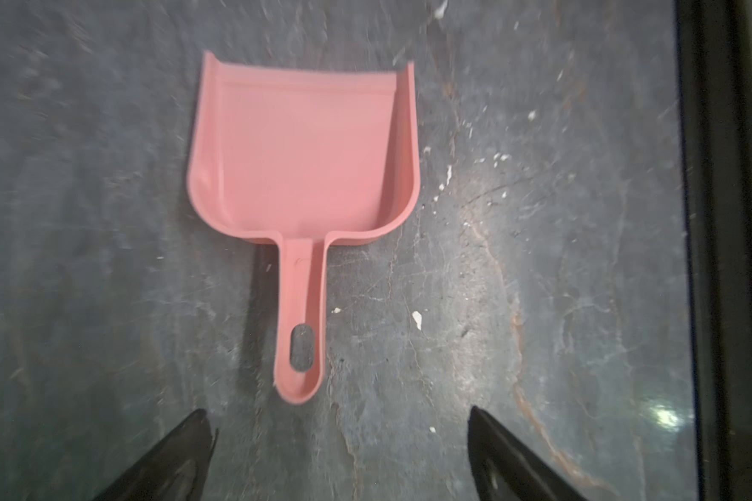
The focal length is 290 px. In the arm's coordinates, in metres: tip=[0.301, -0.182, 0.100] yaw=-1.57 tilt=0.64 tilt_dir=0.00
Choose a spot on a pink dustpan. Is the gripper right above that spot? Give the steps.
Pink dustpan: pixel (305, 171)
Going straight down, the gripper lands at: (338, 369)
Error right in the picture ~ -0.022 m
Error up in the picture ~ 0.125 m
Picture right, in the arm's axes = (cos(yaw), sin(yaw)) = (cos(-1.57), sin(-1.57)) = (0.001, -1.000)
Picture up, in the arm's axes = (-sin(yaw), cos(yaw)) = (1.000, 0.001)
Move = error right * picture right + error up * picture up = -0.022 * (0.001, -1.000) + 0.125 * (1.000, 0.001) = (0.125, 0.022) m
Target = tip + move = (0.301, -0.182) + (0.125, 0.022) = (0.426, -0.160) m
Length of the move = sqrt(0.125**2 + 0.022**2) = 0.127 m
Lined up (within 0.02 m)? 0.127 >= 0.02, so no
